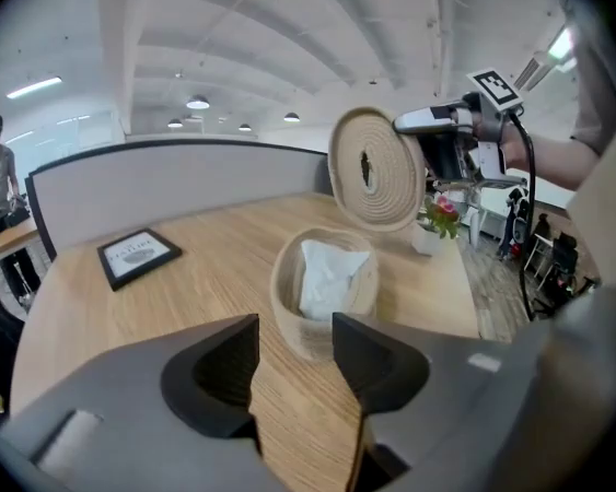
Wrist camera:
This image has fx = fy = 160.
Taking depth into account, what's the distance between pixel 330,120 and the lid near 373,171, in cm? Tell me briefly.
The distance is about 587.6 centimeters.

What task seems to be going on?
Someone seems to be using grippers to take the lid off a woven basket or put it back on.

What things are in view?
Woven basket, round lid, white cloth, framed picture, potted flower, table, grippers

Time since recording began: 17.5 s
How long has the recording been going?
The recording has been going for 17.5 s.

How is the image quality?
Bright, wide-angle distortion, slightly soft

